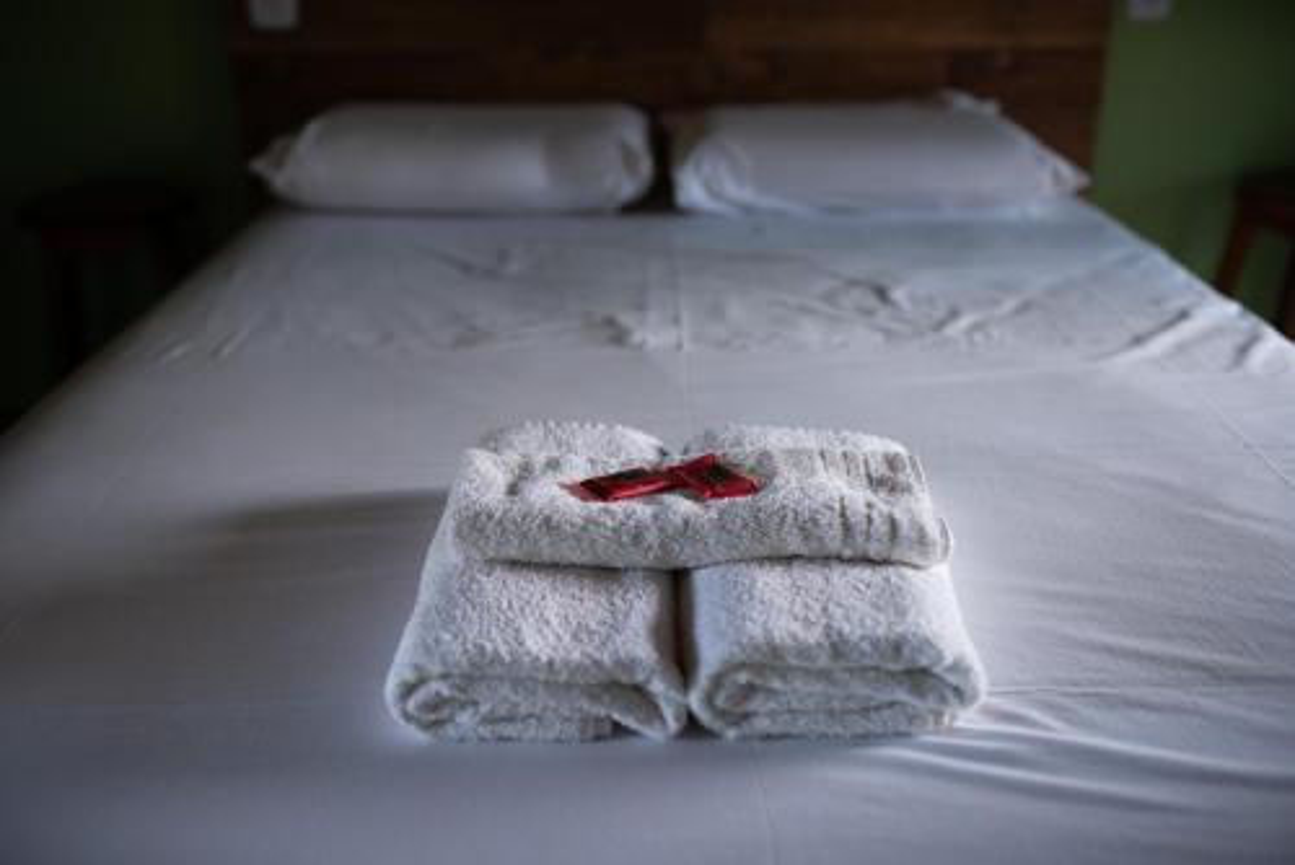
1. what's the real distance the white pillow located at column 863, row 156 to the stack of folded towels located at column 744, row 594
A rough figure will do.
around 122 cm
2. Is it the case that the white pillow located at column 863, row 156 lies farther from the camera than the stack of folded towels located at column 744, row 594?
yes
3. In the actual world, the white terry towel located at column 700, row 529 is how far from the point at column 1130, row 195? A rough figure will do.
around 165 cm
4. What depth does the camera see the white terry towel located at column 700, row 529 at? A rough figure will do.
around 155 cm
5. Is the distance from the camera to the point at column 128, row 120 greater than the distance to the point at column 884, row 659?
yes
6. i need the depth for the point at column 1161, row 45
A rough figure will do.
around 288 cm
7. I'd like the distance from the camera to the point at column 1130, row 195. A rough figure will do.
around 297 cm
